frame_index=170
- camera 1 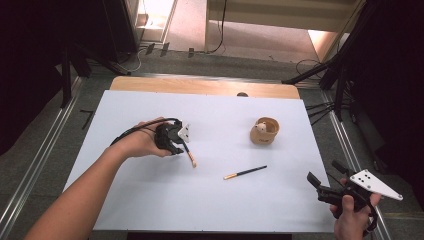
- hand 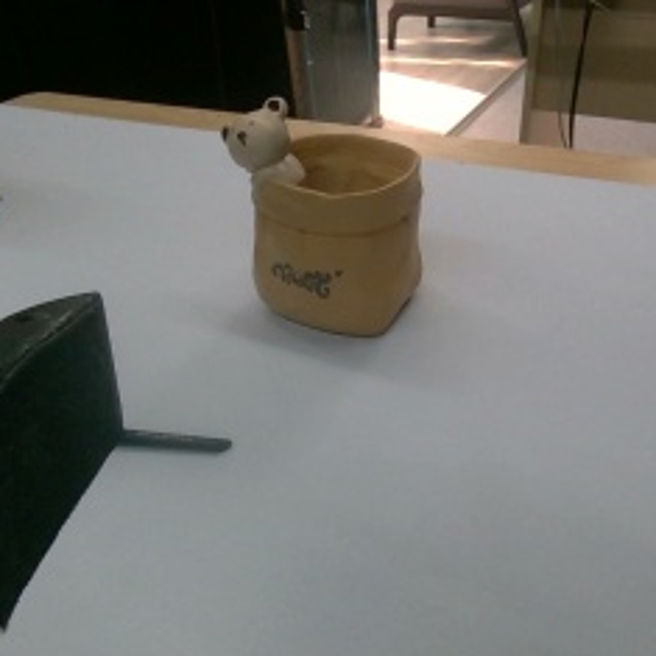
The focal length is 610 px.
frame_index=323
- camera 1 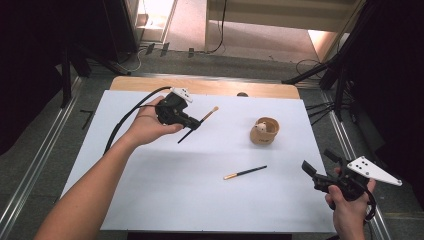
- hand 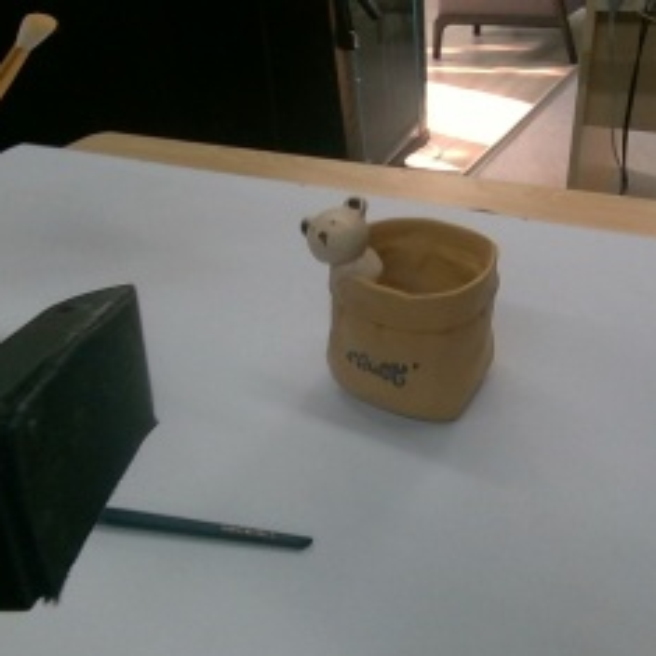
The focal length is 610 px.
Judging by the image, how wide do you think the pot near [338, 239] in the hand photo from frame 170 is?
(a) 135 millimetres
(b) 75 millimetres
(b)
